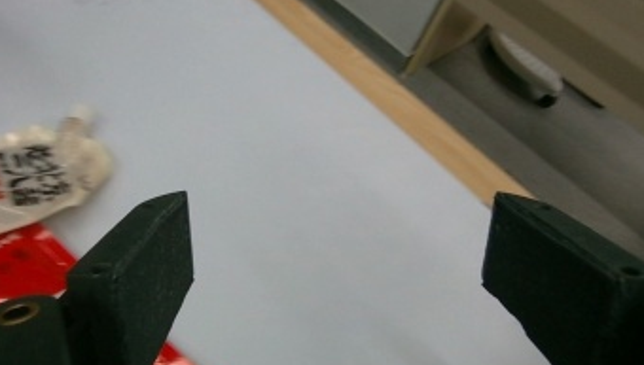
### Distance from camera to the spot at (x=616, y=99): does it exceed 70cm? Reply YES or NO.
YES

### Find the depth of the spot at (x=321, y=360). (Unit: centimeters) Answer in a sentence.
The z-distance from the camera to the spot at (x=321, y=360) is 27.0cm.

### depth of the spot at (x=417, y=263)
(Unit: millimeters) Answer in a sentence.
Along the camera's viewing axis, the spot at (x=417, y=263) is 339mm out.

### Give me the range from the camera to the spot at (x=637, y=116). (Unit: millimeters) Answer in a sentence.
The range from the camera to the spot at (x=637, y=116) is 1184mm.

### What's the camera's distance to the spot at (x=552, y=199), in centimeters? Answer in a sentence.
From the lens, the spot at (x=552, y=199) is about 141.5cm away.

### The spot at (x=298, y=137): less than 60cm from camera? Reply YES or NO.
YES

